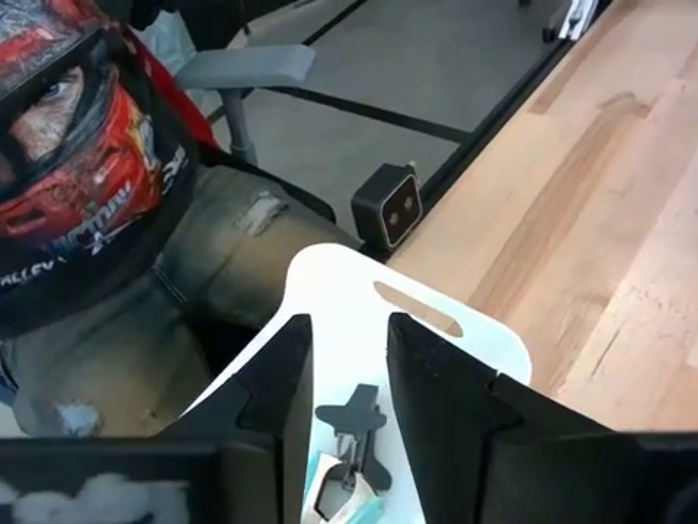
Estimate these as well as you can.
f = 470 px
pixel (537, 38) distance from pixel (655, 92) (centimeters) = 190.7
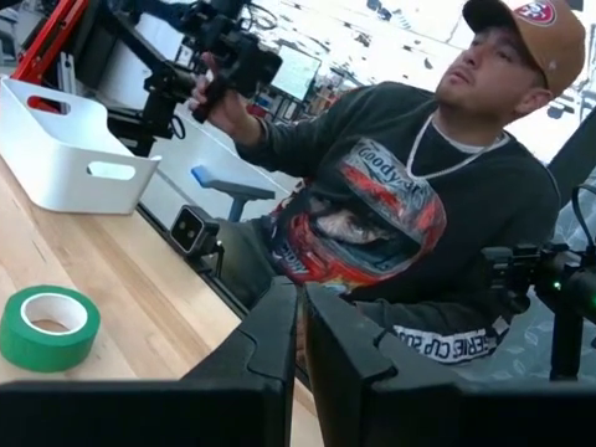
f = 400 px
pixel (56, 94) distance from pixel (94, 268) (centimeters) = 29.7
